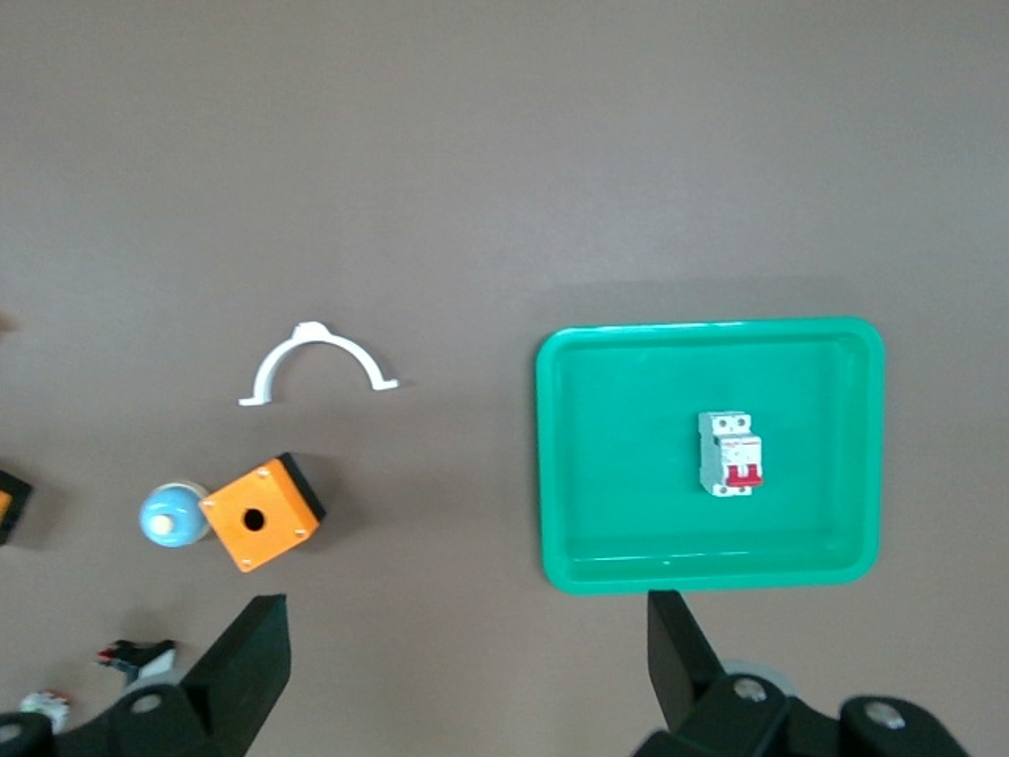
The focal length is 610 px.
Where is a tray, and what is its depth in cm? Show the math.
Pixel: (631, 473)
Opposite edges: (538, 463), (882, 448)
Apparent span = √((882 - 538)² + (463 - 448)²) = 344 px
Actual span ≈ 33.0 cm
Distance = focal length · actual span / apparent span = 610 · 33.0 / 344 = 58.5 cm
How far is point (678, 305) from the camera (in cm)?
59.9
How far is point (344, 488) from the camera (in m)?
0.62
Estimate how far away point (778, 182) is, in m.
0.59
